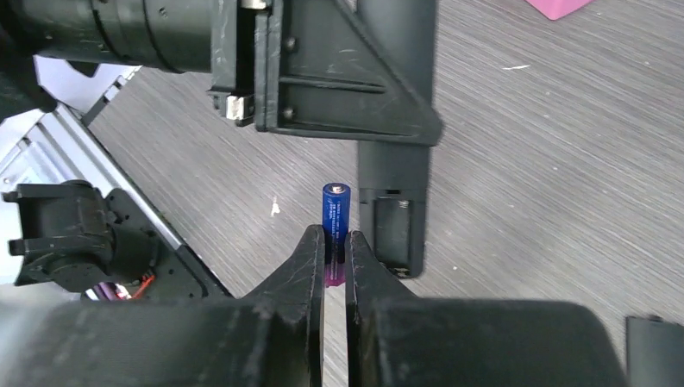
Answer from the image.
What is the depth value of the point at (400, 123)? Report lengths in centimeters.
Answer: 17.7
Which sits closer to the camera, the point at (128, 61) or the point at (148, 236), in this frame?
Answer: point at (128, 61)
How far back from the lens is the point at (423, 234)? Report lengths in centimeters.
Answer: 20.7
